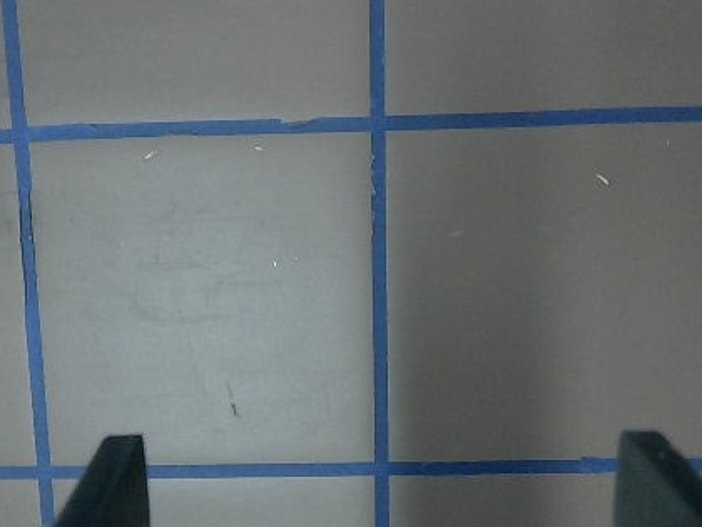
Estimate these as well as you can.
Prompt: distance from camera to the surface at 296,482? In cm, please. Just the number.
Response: 55.1

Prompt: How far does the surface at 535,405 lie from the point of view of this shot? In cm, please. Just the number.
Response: 54.2

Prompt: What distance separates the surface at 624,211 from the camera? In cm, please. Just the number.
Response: 52.1

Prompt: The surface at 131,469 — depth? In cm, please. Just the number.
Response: 12.9

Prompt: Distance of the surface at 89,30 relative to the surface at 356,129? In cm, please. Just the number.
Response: 18.6

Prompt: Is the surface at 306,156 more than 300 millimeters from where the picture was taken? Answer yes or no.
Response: Yes

